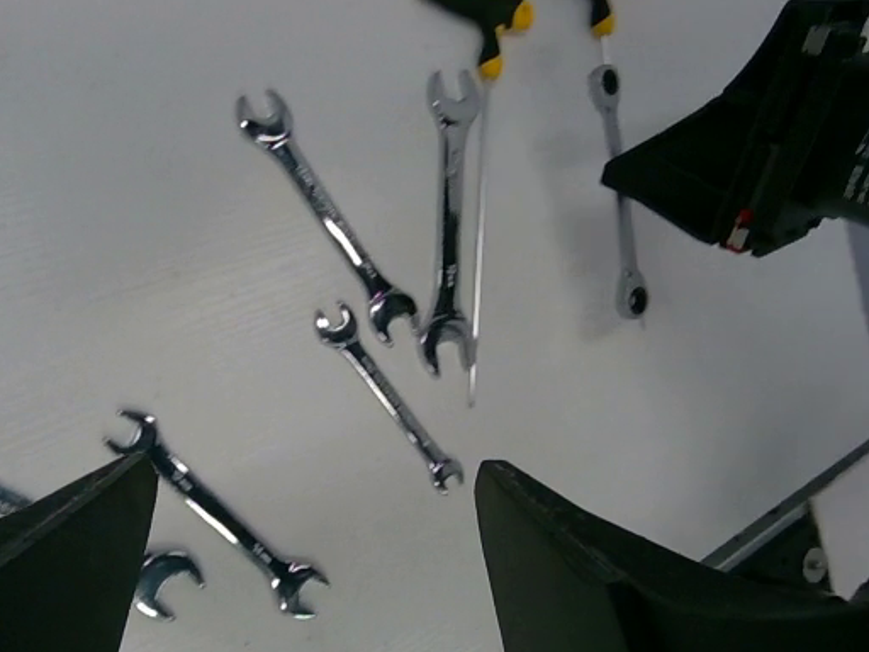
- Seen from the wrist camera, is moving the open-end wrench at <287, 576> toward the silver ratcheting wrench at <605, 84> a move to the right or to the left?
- right
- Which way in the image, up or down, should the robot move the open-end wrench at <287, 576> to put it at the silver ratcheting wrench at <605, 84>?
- up
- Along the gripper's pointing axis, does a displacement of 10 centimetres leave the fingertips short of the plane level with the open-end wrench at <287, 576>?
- no
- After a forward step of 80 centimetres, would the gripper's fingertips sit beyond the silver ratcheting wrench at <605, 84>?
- yes
